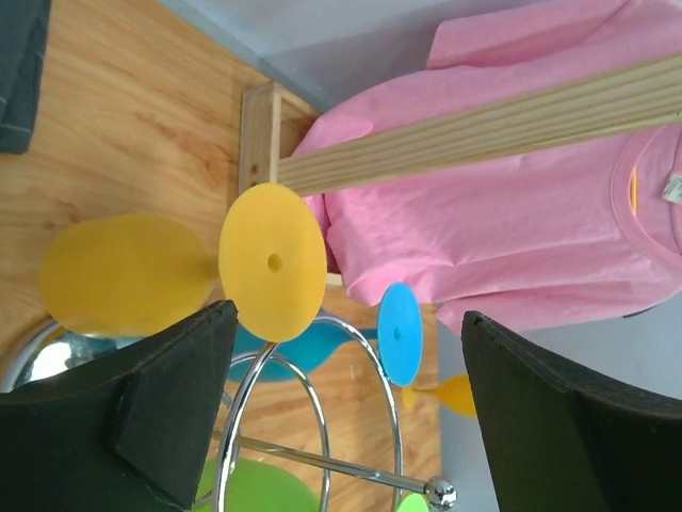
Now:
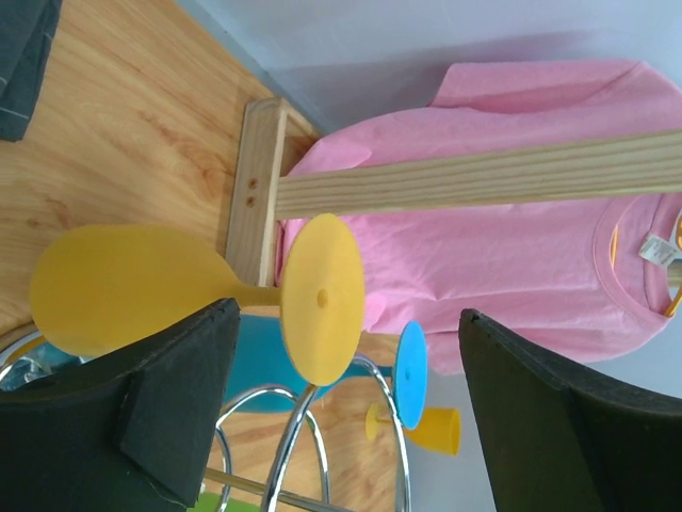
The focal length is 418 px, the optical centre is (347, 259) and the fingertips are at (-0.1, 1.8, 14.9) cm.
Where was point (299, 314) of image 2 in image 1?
[243, 277]
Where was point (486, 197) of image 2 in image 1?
[474, 154]
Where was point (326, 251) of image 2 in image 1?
[275, 218]
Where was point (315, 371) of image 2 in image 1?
[270, 329]
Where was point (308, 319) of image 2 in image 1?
[258, 281]
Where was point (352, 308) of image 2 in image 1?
[309, 270]
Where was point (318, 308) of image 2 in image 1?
[270, 272]
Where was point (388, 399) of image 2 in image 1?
[374, 359]
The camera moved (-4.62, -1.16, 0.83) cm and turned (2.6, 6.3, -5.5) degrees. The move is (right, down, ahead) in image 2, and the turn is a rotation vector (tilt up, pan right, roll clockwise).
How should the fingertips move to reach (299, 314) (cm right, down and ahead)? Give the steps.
Same point in image 1: (243, 277)
Lens distortion: small
Without the rotation = (243, 277) rotated by (-2.6, -6.3, 5.5) degrees = (190, 284)
Parallax in x = 190 - 299 = -109 px
Pixels from centre = 190 - 347 = -157 px
Depth = (focal length * move right - pixels from centre * move ahead) / parallax = (418 * (-4.62) - (-157) * 0.83) / (-109) = (-1931.16 - (-130.31)) / (-109) = -1800.85 / (-109) = 16.5 cm
Right of the camera = (x - centre x) * depth / focal length = (299 - 347) * 16.5 / 418 = -1.9 cm
Down from the camera = (y - centre y) * depth / focal length = (314 - 259) * 16.5 / 418 = 2.2 cm
Offset = (right, down, depth) - fingertips = (-1.9, 2.2, 16.5) - (-0.1, 1.8, 14.9) = (-1.8, 0.4, 1.6) cm
Between the fingers? maybe
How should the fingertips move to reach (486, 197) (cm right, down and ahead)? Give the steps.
Same point in image 1: (474, 154)
Lens distortion: small
Without the rotation = (474, 154) rotated by (-2.6, -6.3, 5.5) degrees = (432, 187)
Parallax in x = 432 - 486 = -54 px
Pixels from centre = 432 - 347 = 85 px
Depth = (focal length * move right - pixels from centre * move ahead) / parallax = (418 * (-4.62) - 85 * 0.83) / (-54) = (-1931.16 - 70.55) / (-54) = -2001.71 / (-54) = 37.1 cm
Right of the camera = (x - centre x) * depth / focal length = (486 - 347) * 37.1 / 418 = 12.3 cm
Down from the camera = (y - centre y) * depth / focal length = (197 - 259) * 37.1 / 418 = -5.5 cm
Offset = (right, down, depth) - fingertips = (12.3, -5.5, 37.1) - (-0.1, 1.8, 14.9) = (12.4, -7.3, 22.2) cm
Between the fingers? no
